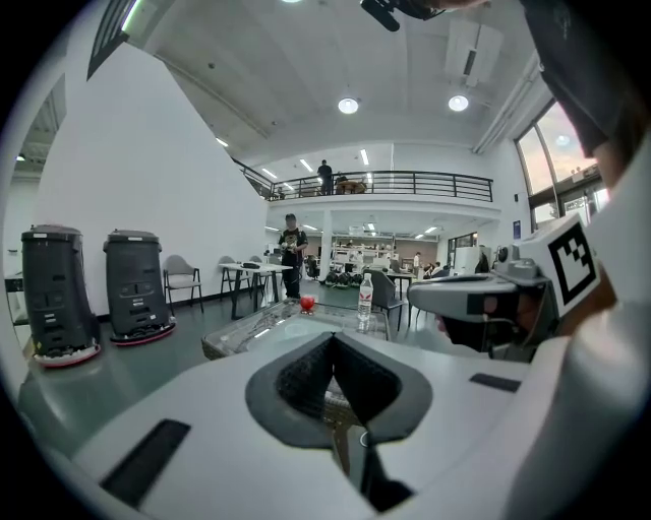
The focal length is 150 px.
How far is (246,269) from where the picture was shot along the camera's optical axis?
4.919 ft

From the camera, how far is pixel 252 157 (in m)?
6.039

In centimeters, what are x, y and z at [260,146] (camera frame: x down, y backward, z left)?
(-499.5, -556.9, 294.2)

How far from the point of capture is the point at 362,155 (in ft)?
18.801

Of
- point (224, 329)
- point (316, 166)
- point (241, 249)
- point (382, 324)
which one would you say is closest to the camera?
point (224, 329)

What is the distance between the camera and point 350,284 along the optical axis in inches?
167.61

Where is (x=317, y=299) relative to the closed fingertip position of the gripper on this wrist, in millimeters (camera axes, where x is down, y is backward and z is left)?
(779, -3010, 207)

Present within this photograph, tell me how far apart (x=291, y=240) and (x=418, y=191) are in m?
4.169

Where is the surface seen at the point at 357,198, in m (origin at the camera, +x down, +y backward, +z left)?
(-1.766, -4.223, -0.871)

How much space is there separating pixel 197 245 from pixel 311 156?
20.685 feet

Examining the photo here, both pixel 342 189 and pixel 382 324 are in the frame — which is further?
pixel 342 189

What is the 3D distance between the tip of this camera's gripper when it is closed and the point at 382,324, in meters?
0.679

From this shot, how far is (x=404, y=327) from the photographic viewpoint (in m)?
1.948

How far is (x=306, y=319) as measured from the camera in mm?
689

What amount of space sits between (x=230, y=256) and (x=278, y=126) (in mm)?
5543

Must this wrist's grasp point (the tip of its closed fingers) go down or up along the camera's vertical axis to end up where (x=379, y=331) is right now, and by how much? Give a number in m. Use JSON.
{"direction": "down", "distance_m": 0.263}

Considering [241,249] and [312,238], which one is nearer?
[241,249]

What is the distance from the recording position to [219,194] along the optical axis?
7.391ft

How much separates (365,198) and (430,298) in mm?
4518

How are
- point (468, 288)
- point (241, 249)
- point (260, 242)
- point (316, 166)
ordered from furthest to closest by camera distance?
point (316, 166), point (260, 242), point (241, 249), point (468, 288)

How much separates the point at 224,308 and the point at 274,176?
8138 mm

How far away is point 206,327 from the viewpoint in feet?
4.750

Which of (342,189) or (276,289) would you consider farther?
(342,189)

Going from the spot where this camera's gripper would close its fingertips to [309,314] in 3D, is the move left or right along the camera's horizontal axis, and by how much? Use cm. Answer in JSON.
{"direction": "left", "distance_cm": 10.1}

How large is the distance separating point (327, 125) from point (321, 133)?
1.160 ft

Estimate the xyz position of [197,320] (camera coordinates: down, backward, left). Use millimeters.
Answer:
(786, -1540, 1658)

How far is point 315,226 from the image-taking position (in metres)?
6.796
